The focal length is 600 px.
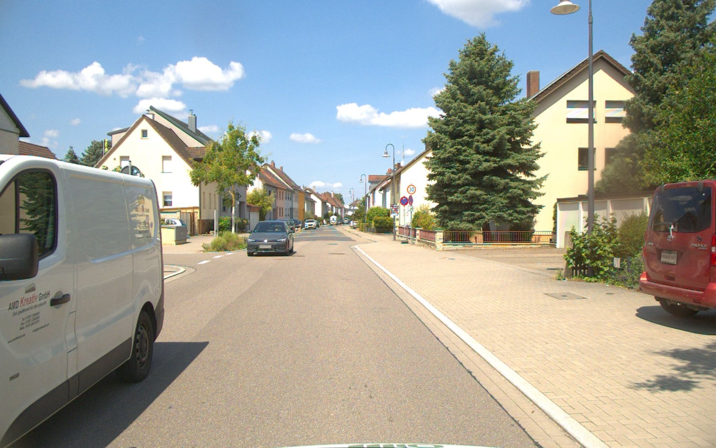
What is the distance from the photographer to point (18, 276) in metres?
3.48

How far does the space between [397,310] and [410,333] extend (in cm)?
217

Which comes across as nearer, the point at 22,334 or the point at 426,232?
the point at 22,334

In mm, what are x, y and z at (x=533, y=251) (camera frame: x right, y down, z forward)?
(7869, 1355, 28018)

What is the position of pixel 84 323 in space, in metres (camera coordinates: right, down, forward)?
(-2.02, 0.71, 4.36)

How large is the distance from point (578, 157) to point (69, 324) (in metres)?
36.5

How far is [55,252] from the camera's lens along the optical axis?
3534 millimetres

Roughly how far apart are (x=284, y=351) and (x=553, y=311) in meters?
4.94

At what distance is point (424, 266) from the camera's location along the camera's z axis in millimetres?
20070

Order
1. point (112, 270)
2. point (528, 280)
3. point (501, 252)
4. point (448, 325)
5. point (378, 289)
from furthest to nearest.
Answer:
point (501, 252) > point (528, 280) > point (378, 289) > point (448, 325) > point (112, 270)

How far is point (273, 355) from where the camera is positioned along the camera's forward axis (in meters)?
6.92

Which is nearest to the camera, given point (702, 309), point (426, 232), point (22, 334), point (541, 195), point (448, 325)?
point (22, 334)

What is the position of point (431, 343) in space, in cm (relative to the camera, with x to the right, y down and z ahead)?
(87, 150, 775)

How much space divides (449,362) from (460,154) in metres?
25.1

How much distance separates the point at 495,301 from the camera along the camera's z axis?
11275 mm

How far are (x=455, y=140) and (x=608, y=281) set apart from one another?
18.2 m

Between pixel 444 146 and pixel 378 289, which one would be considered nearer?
pixel 378 289

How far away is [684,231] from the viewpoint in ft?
26.5

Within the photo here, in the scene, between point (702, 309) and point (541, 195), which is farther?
point (541, 195)

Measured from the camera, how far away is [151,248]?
603 cm

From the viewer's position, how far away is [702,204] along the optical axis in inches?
309

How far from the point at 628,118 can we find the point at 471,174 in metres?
9.09

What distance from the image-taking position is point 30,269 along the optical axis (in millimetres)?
3446
